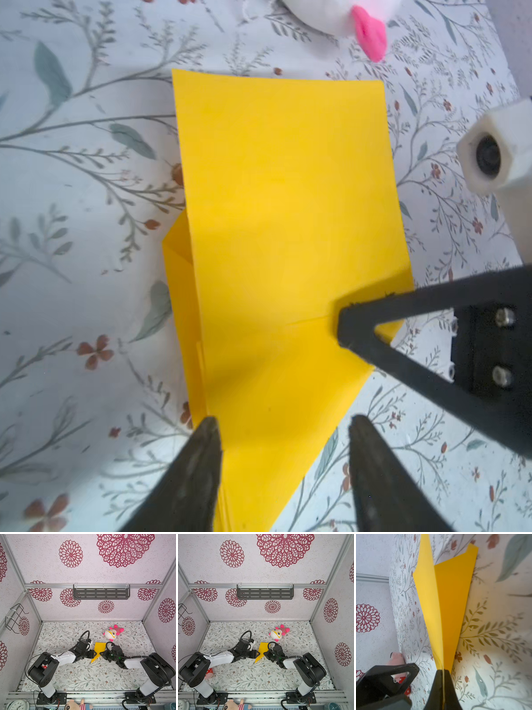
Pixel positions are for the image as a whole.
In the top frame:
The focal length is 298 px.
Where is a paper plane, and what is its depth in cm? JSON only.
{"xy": [284, 207], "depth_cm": 12.8}
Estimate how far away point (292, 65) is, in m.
0.21
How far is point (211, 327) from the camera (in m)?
0.11
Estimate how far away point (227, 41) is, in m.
0.19
